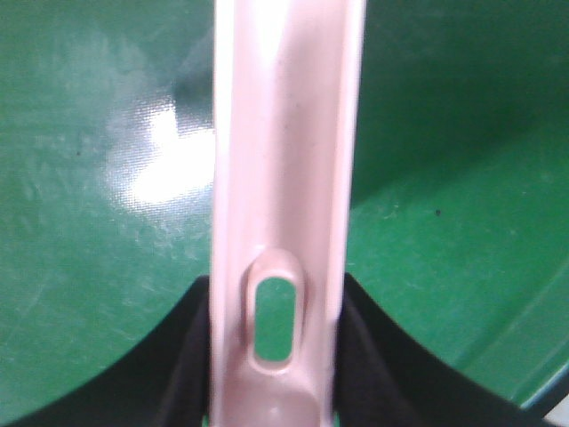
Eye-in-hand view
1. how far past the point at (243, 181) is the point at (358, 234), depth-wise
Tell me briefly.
The point at (358, 234) is 7.3 centimeters farther back.
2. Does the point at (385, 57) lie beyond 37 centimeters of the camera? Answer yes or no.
No.
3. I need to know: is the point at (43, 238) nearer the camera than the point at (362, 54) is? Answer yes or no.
No.
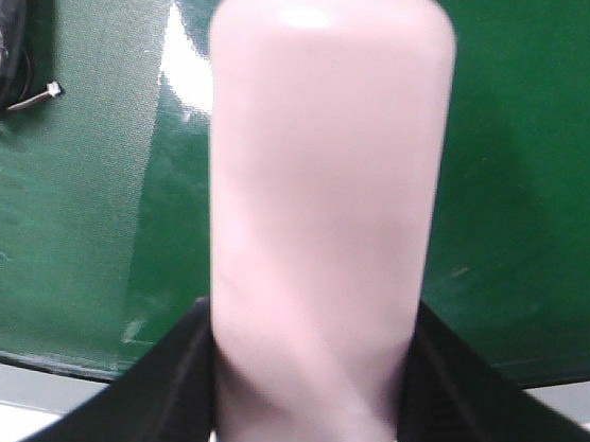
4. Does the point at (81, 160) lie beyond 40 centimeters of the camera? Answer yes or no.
No.
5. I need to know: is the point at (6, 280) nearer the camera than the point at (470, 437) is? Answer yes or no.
No.
